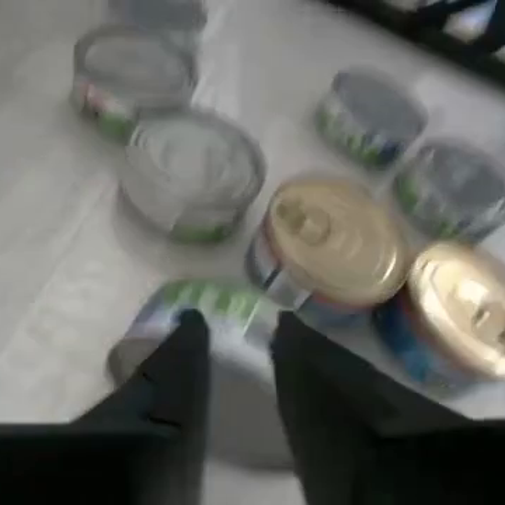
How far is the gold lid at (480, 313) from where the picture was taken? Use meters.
0.254 m
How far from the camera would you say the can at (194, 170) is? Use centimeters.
27.1 cm
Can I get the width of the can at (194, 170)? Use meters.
0.080 m
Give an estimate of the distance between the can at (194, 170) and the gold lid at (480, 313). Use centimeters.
18.2 cm
